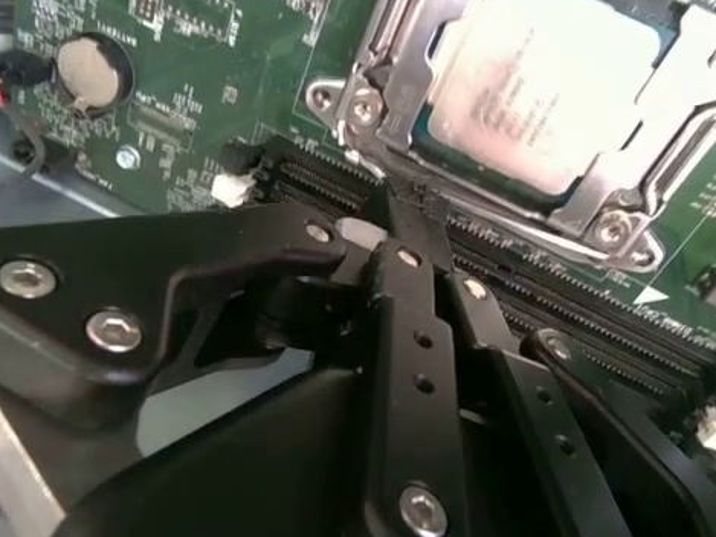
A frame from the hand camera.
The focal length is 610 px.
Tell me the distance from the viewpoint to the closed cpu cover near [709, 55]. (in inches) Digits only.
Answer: 4.9
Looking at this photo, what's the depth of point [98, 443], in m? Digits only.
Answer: 0.068
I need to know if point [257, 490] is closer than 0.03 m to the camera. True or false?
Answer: False.
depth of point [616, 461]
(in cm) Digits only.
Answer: 10.0
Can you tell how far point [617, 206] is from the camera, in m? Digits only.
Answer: 0.148
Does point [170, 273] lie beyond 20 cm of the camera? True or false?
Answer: False.
